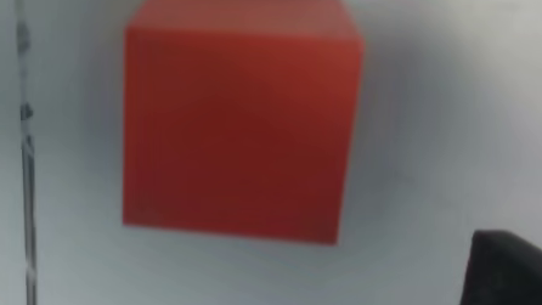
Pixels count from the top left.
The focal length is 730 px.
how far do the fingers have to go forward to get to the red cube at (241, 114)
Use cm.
1.2 cm
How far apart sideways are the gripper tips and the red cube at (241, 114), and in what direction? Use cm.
Right by 0.9 cm
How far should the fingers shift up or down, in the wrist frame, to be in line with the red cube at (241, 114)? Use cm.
Up by 2.0 cm
